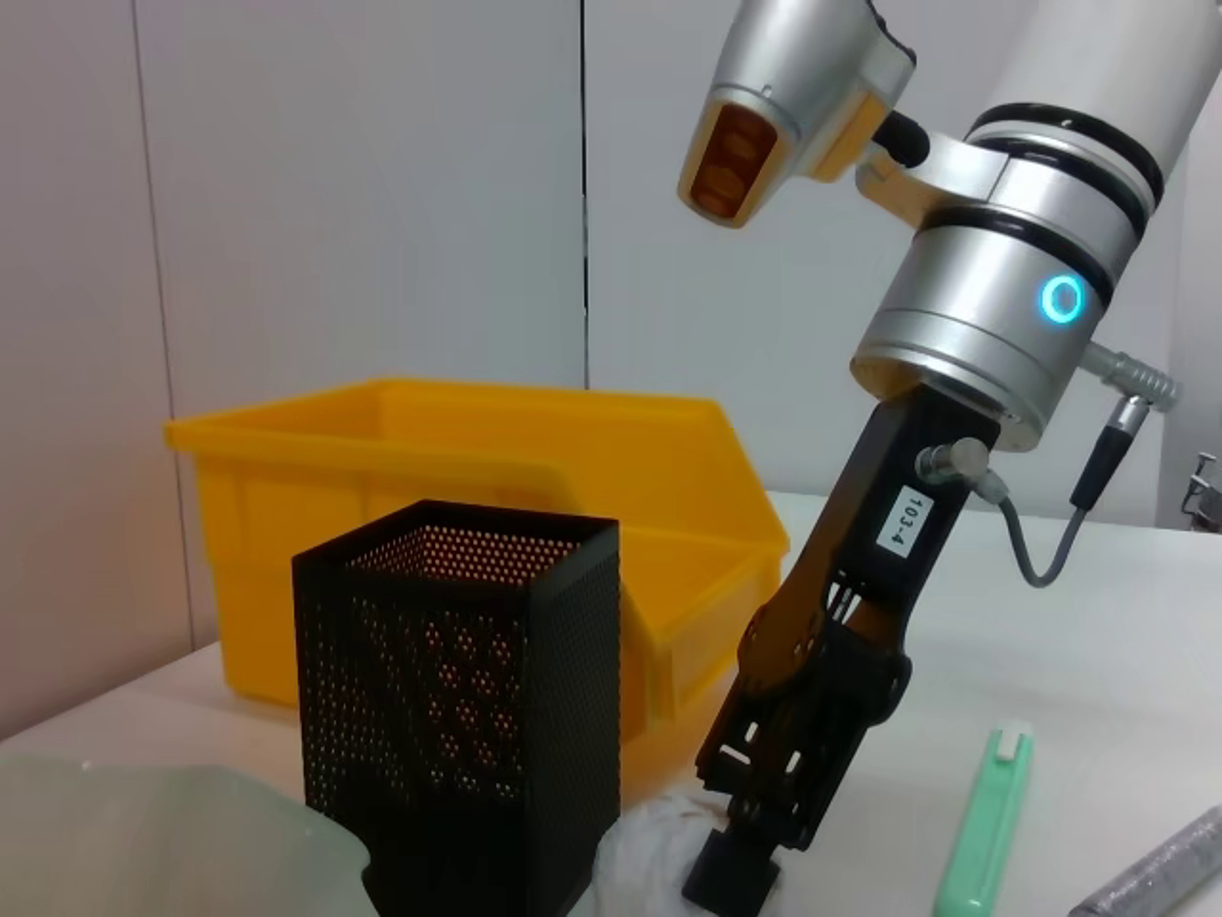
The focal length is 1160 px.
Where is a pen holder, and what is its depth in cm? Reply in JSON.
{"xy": [461, 625], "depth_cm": 30.0}
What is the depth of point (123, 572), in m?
0.52
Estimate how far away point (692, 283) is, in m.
0.83
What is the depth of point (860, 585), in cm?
30.9
